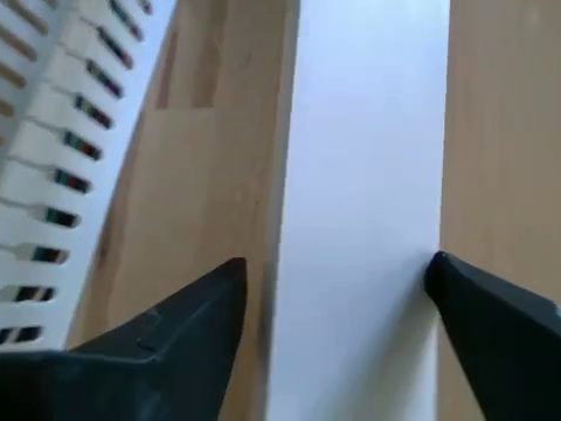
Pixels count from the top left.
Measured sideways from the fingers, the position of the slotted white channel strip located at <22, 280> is 0.11m to the left.
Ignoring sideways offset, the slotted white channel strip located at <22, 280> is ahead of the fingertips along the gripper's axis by 0.02m.
